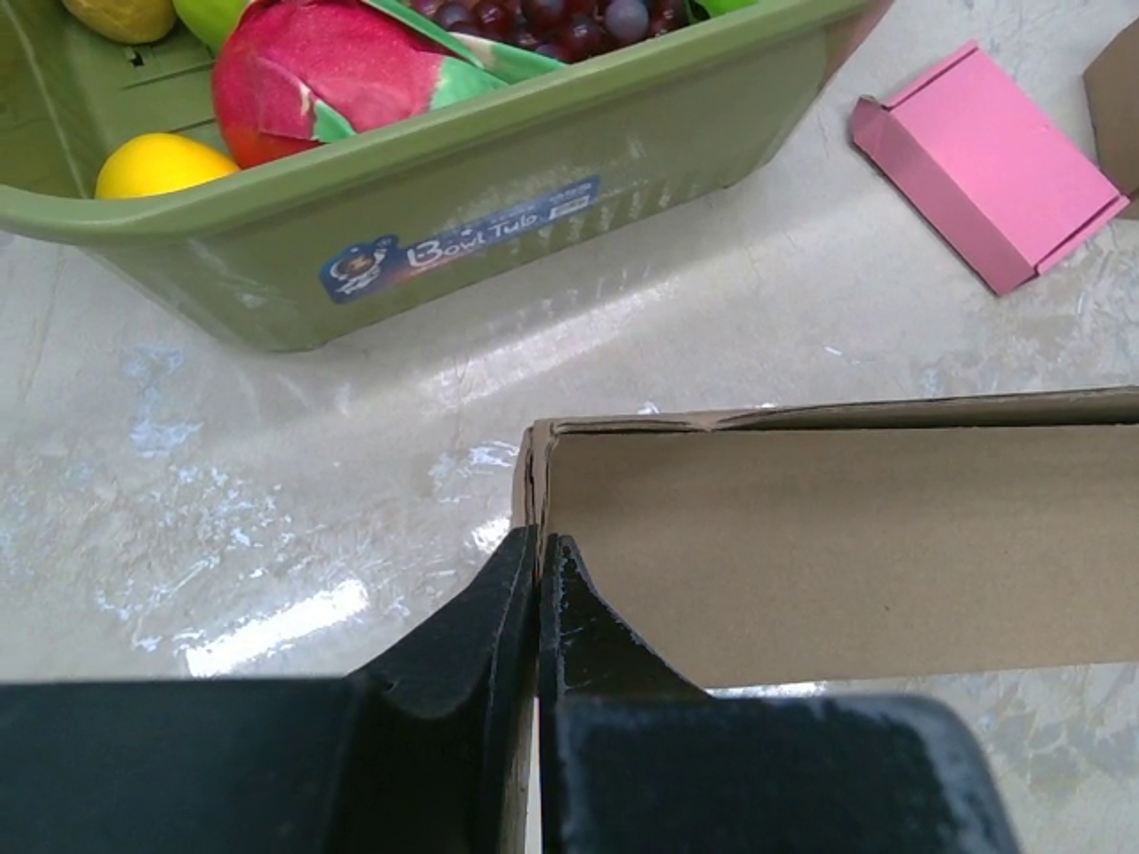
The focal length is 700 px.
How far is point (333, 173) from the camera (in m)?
0.19
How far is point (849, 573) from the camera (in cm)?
16.1
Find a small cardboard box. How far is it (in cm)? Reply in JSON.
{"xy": [922, 538], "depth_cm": 16.4}
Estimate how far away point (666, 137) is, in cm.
27.4
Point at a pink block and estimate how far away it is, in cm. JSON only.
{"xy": [993, 177], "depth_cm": 38.2}
